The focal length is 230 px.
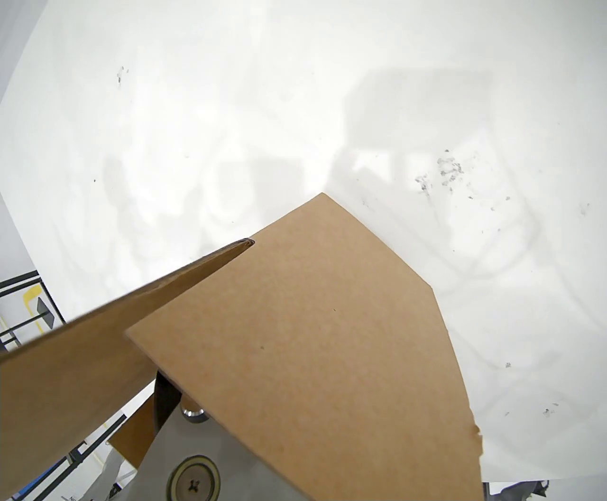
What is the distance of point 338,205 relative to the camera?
148 millimetres

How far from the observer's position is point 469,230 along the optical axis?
0.434 feet

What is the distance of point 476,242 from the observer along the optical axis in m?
0.13

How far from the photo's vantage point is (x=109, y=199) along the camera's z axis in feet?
0.78

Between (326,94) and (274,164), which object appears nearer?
(326,94)

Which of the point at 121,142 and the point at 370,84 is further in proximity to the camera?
the point at 121,142

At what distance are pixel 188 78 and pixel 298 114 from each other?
0.09m

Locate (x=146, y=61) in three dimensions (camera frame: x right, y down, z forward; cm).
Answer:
(-11.7, -14.7, 17.4)

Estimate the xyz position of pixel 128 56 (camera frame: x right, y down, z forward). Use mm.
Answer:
(-135, -156, 178)

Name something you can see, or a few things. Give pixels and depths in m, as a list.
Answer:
- top carried faint dark scuffs (445, 171): 0.128 m

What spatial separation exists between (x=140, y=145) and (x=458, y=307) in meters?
0.29

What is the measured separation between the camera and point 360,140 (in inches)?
5.48

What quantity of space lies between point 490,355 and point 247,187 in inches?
8.48

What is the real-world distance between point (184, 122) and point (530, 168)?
0.23 meters

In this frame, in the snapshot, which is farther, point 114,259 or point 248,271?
point 114,259

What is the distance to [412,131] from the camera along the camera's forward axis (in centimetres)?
12.8

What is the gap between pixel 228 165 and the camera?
177 mm

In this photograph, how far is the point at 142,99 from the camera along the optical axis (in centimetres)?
18.6
